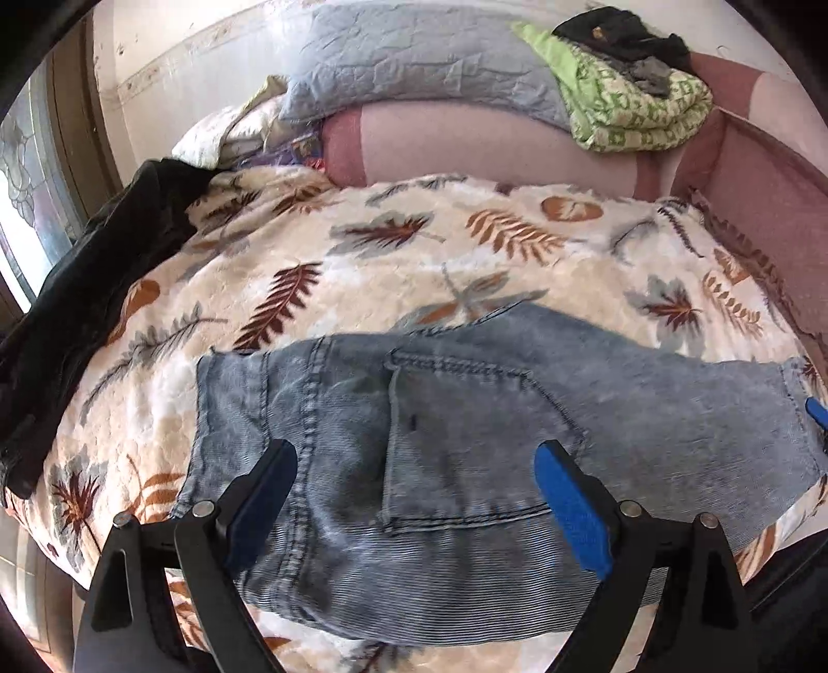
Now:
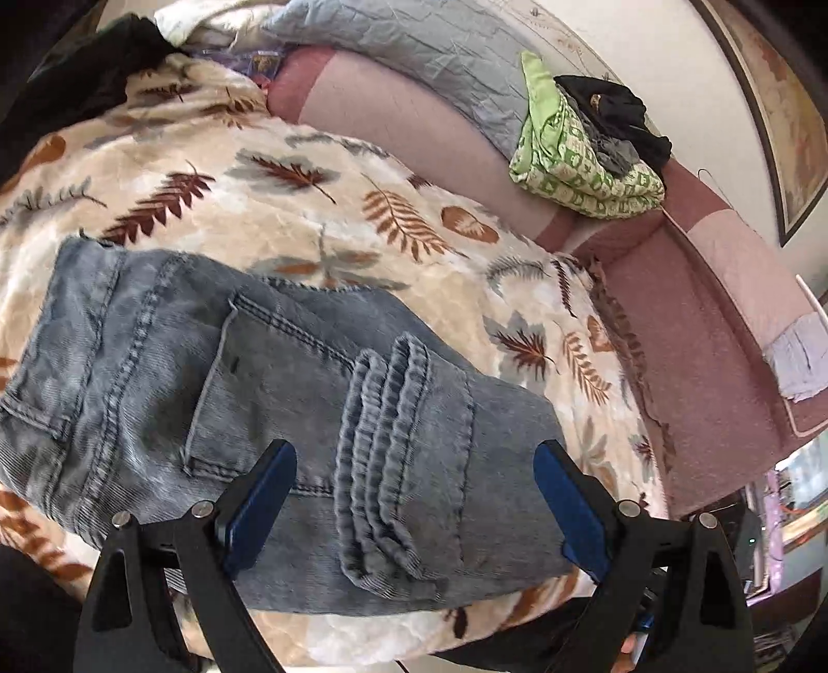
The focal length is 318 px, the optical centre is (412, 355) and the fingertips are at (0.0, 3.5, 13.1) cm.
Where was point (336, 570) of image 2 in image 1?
[551, 587]
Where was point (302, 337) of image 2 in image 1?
[470, 369]
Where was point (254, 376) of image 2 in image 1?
[435, 427]
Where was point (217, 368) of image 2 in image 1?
[397, 432]
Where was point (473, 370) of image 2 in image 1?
[638, 348]
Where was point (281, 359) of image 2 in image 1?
[455, 401]
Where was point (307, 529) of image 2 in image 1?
[517, 554]
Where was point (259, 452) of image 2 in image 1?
[457, 495]
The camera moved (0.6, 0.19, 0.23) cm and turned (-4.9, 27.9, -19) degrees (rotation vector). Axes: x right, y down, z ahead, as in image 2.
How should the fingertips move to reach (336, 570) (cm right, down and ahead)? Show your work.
Match in image 1: (551, 587)
Lens distortion: too large to triangulate
Depth by eye ≈ 13.1 cm
Right of the camera ≈ -3.9 cm
Down from the camera ≈ 10.9 cm
From the fingertips = (right, down, depth) - fingertips = (-3.9, 10.9, 13.1) - (0.0, 3.5, 13.1) = (-3.9, 7.4, 0.0) cm
Would closing now pinch that exact spot? no
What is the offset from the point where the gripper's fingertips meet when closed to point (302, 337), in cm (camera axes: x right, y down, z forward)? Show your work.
Match in image 1: (470, 369)
Lens distortion: small
With the camera's turn undone = (470, 369) rotated by (4.9, -27.9, 19) degrees = (311, 334)
Parallax in x = 311 - 302 = 9 px, too small to triangulate
Depth by eye ≈ 19.9 cm
Right of the camera ≈ -7.2 cm
Down from the camera ≈ -1.2 cm
From the fingertips = (right, down, depth) - fingertips = (-7.2, -1.2, 19.9) - (0.0, 3.5, 13.1) = (-7.2, -4.7, 6.8) cm
Would closing now pinch that exact spot? no
